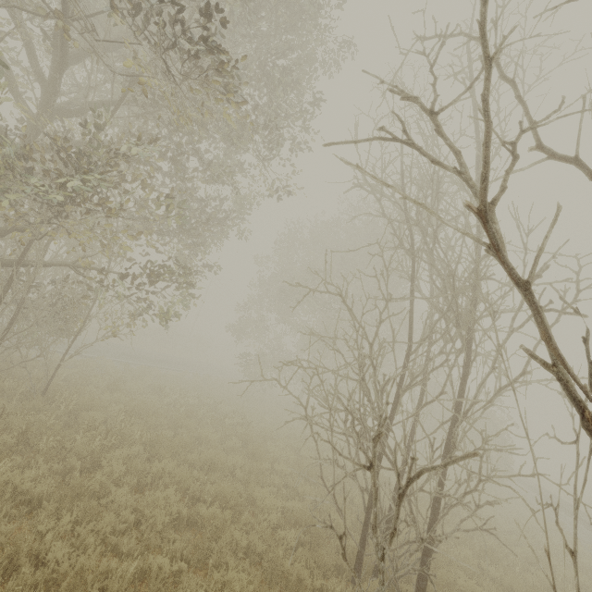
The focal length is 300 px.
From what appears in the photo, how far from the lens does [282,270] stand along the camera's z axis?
71.8 ft

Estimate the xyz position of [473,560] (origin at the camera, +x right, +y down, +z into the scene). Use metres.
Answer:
(4.91, 7.32, 8.20)

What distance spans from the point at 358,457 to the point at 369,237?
16.2 m

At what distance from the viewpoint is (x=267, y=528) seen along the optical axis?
20.7 feet

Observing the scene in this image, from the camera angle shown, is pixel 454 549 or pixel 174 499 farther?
pixel 454 549

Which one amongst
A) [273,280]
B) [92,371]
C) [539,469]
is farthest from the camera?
[539,469]

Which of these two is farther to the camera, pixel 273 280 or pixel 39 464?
pixel 273 280

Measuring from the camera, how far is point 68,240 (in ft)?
28.7

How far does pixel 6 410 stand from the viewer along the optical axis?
22.0ft

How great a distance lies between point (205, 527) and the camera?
213 inches

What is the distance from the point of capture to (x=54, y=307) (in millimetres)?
9195

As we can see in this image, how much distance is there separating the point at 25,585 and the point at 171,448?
441cm

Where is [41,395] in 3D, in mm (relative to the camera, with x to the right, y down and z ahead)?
(-7298, 2848, 8477)

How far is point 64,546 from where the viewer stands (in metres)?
4.18

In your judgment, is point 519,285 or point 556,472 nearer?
point 519,285

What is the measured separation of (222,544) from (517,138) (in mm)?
6904

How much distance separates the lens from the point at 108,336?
32.1 ft

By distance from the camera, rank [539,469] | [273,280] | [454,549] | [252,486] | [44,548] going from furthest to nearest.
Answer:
[539,469], [273,280], [454,549], [252,486], [44,548]

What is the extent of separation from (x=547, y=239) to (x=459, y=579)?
8.10m

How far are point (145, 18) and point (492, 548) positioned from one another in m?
15.2

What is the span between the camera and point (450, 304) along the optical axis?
6199mm

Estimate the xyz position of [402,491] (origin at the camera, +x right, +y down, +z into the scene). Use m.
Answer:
(0.97, 1.77, 2.69)

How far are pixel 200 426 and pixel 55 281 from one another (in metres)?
7.02
